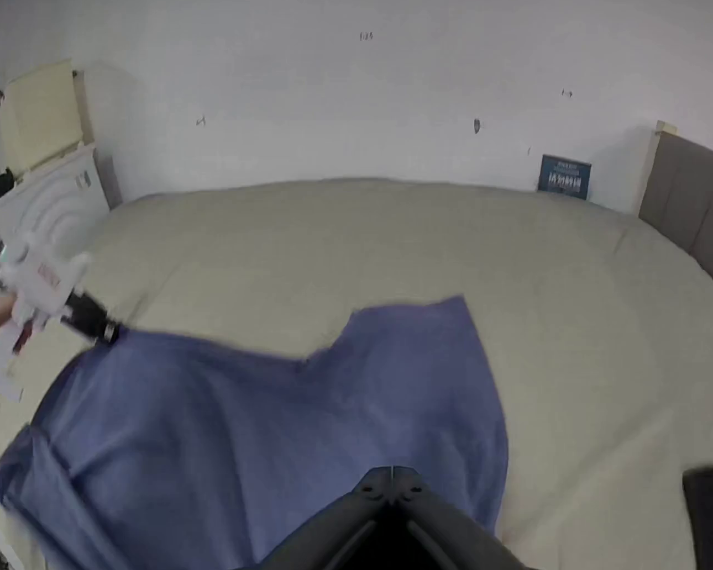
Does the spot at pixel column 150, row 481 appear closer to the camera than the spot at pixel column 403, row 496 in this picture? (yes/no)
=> No
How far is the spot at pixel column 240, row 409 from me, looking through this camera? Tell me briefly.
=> Roughly 11.6 in from the viewpoint.
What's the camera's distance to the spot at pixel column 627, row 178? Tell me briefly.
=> Estimated at 29.9 in.
